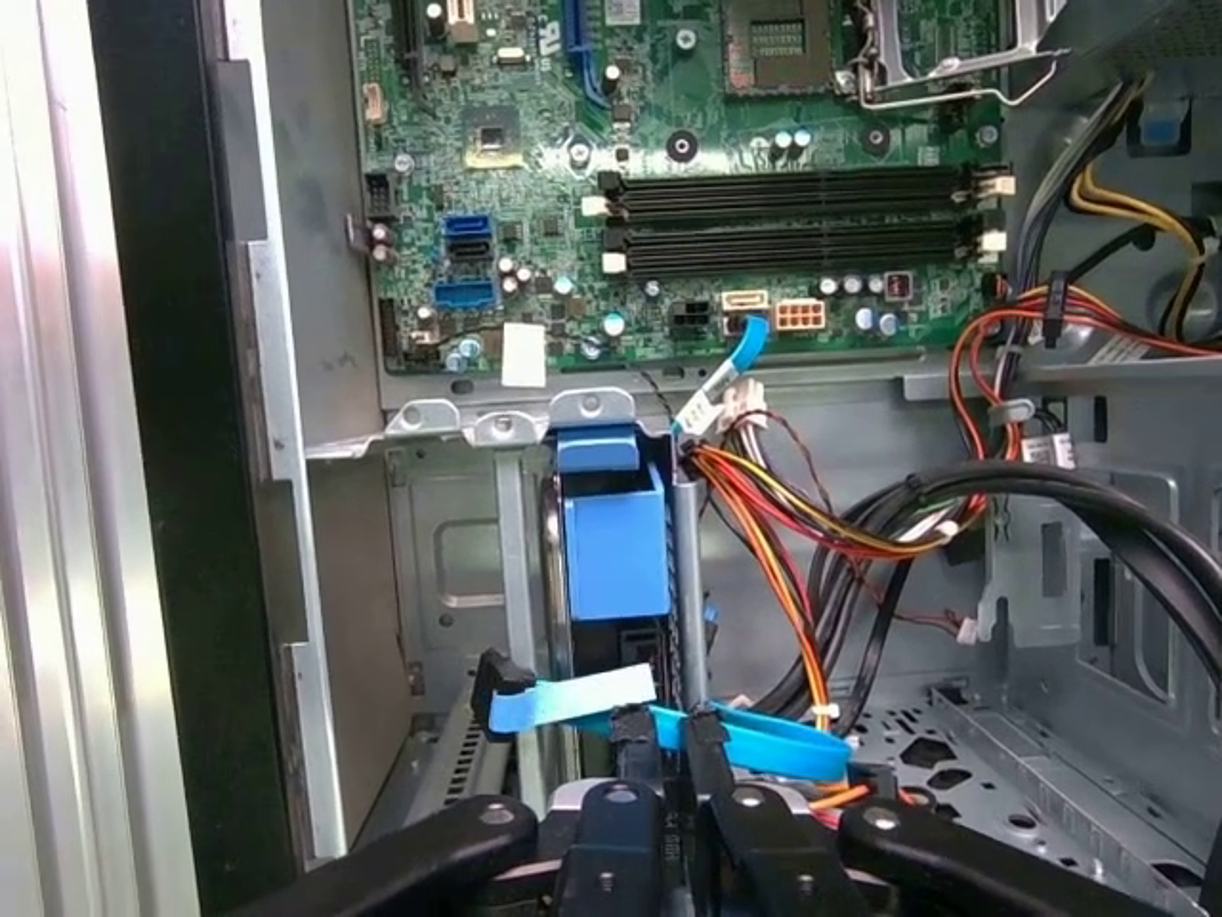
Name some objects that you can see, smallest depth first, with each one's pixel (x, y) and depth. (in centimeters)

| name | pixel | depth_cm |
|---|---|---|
| black cable bundle | [1184, 577] | 20.3 |
| orange and red wires | [776, 564] | 25.2 |
| orange and red wires | [774, 499] | 25.7 |
| orange and red wires | [1083, 308] | 26.4 |
| black cable bundle | [1110, 121] | 28.0 |
| green motherboard | [632, 182] | 28.8 |
| black RAM slot | [900, 245] | 29.4 |

